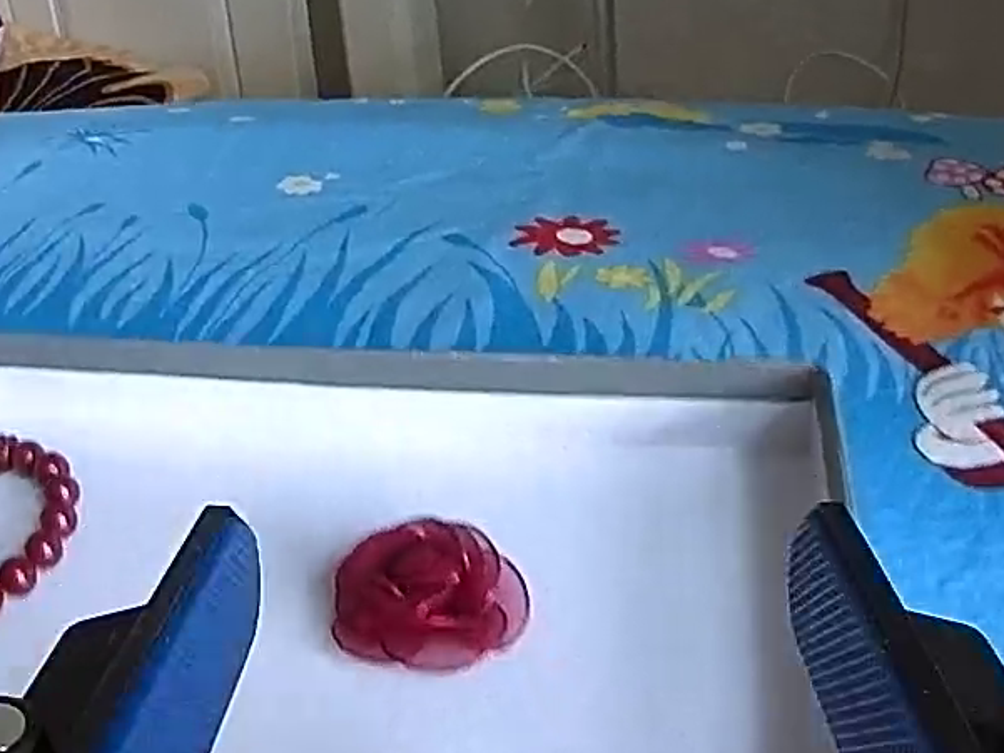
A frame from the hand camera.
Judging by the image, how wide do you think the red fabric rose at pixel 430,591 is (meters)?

I'd put it at 0.05 m.

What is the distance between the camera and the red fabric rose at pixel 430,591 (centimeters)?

It's about 23 cm away.

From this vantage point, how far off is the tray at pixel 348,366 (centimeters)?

That's 30 cm.

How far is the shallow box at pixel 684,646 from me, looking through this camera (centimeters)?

It's 24 cm away.

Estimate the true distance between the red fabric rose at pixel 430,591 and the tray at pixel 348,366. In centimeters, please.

That's roughly 9 cm.

